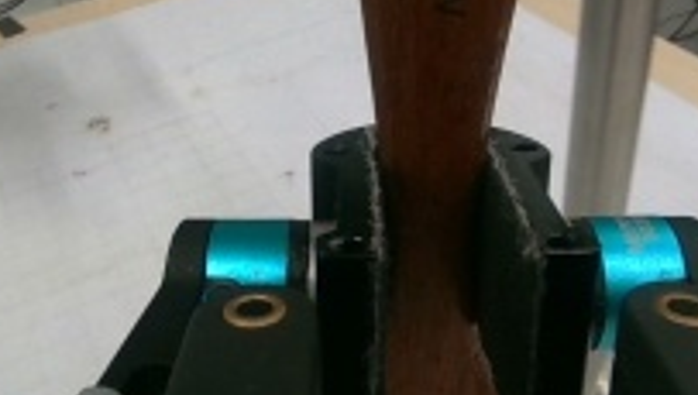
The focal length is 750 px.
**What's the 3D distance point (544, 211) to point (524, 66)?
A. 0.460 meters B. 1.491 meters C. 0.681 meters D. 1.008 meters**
A

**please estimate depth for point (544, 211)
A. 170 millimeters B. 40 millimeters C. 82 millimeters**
C

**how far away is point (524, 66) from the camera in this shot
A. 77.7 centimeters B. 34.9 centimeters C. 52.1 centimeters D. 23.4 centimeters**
C

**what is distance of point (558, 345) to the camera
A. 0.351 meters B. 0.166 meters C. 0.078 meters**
C

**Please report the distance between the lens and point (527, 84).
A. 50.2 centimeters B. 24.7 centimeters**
A

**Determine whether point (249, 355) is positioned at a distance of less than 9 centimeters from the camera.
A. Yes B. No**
A

